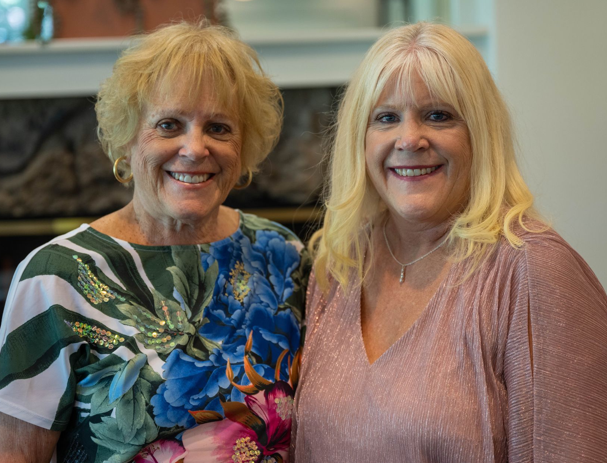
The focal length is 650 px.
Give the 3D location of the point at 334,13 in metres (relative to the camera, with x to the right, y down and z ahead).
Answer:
(0.14, -1.00, 3.02)

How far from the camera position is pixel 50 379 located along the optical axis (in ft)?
3.67

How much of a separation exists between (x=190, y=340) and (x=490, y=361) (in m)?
0.54

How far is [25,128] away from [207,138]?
1.60 m

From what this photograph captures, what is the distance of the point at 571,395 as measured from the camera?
3.49ft

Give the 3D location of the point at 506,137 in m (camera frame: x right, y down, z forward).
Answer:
(0.39, -0.18, 1.25)

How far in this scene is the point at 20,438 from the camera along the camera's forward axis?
1.12m

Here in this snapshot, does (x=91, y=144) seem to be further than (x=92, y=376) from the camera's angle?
Yes

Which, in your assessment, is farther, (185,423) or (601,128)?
(601,128)

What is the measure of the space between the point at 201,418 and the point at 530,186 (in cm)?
157

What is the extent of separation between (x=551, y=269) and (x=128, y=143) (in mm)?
817

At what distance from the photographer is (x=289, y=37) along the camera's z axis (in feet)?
7.95

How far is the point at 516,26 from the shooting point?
229 centimetres

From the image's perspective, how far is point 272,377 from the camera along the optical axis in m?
1.28

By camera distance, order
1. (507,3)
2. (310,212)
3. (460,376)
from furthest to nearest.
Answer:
(310,212) → (507,3) → (460,376)

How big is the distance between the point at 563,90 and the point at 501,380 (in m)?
1.48

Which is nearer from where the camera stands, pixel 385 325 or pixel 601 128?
pixel 385 325

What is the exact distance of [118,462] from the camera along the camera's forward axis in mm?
1135

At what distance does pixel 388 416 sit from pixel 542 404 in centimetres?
26

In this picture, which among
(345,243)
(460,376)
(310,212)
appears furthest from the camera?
(310,212)

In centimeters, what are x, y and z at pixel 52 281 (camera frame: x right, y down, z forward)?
(-44, 9, 115)

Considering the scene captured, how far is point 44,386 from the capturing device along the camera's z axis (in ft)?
3.64

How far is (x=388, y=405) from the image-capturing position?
1.15 meters
